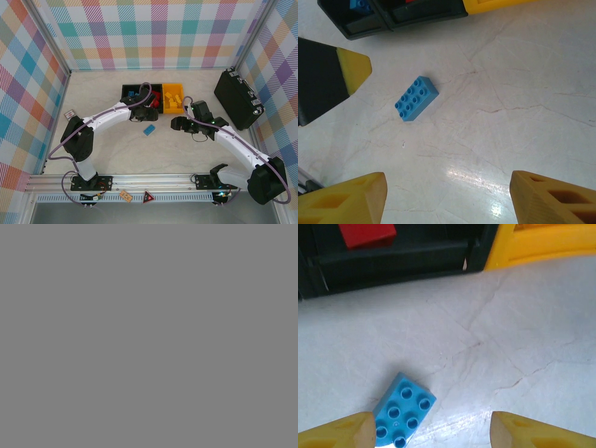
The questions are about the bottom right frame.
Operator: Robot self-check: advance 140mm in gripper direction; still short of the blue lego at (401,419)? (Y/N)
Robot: N
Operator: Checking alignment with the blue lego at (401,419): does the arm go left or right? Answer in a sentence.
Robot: For alignment with the blue lego at (401,419), the direction of travel is left.
